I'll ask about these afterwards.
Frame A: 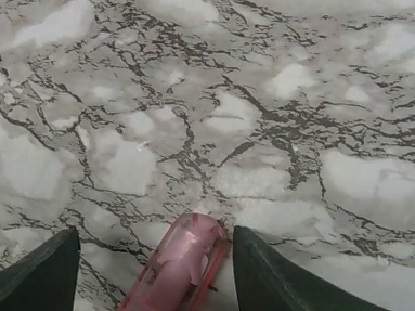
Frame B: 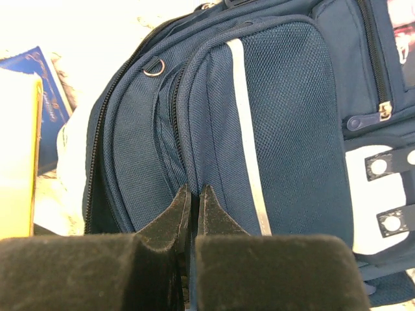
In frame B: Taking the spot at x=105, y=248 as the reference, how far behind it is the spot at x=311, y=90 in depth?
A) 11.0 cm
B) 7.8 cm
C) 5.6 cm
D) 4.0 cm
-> A) 11.0 cm
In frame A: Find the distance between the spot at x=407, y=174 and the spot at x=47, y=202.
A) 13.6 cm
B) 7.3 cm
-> A) 13.6 cm
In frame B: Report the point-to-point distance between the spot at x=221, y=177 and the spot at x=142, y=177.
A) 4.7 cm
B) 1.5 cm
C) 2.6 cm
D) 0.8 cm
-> A) 4.7 cm
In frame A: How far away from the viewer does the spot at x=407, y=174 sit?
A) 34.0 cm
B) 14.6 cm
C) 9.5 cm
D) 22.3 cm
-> B) 14.6 cm
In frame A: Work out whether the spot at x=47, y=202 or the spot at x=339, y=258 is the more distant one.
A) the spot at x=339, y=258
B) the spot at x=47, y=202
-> B) the spot at x=47, y=202
